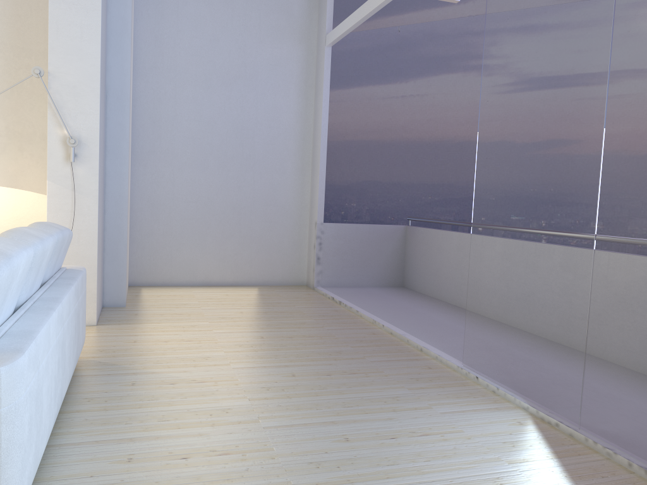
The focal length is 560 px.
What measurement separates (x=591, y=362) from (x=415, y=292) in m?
3.89

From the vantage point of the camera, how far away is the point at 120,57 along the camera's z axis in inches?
190

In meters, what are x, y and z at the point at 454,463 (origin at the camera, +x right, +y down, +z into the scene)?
(0.53, 0.90, 2.26)

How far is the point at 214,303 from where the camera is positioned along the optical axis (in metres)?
5.37

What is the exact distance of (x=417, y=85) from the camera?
9.27 metres

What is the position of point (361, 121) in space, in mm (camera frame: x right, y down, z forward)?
(672, -2126, 9845)

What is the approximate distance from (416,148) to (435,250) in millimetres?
3658

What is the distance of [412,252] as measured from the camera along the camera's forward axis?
6.58 meters

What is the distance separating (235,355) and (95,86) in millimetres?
2245

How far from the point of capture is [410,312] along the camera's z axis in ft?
17.1

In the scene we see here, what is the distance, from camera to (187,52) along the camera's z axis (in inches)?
241

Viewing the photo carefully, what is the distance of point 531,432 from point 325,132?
4.39m

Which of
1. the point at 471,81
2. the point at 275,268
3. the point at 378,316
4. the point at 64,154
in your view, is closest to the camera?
the point at 64,154

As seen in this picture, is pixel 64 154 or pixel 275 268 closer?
pixel 64 154

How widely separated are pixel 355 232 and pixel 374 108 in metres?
3.87

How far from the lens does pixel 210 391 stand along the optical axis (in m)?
2.96

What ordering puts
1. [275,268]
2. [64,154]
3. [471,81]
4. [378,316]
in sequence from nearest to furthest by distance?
[64,154], [378,316], [275,268], [471,81]

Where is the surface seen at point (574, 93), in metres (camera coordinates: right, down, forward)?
(1.19, -0.71, 2.66)

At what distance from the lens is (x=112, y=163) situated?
4887mm

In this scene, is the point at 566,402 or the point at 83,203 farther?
the point at 83,203

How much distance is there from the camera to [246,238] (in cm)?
649

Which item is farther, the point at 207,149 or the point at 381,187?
the point at 381,187

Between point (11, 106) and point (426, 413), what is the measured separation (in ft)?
13.4
